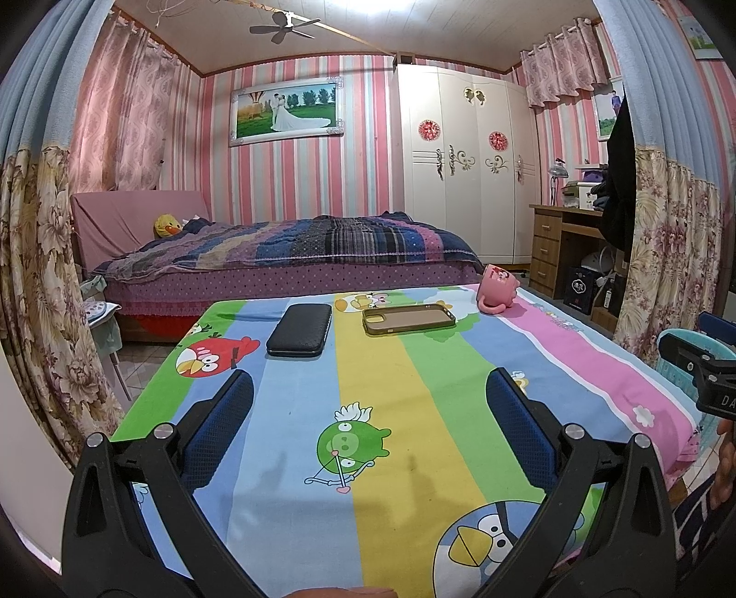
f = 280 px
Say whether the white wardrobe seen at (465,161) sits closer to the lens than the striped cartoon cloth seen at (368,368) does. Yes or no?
no

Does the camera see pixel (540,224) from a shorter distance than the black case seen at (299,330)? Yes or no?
no

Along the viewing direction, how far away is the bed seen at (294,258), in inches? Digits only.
47.4

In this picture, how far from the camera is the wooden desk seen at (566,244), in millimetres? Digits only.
1817

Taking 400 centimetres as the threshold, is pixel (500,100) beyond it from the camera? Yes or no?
no

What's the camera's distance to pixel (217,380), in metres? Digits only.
0.314

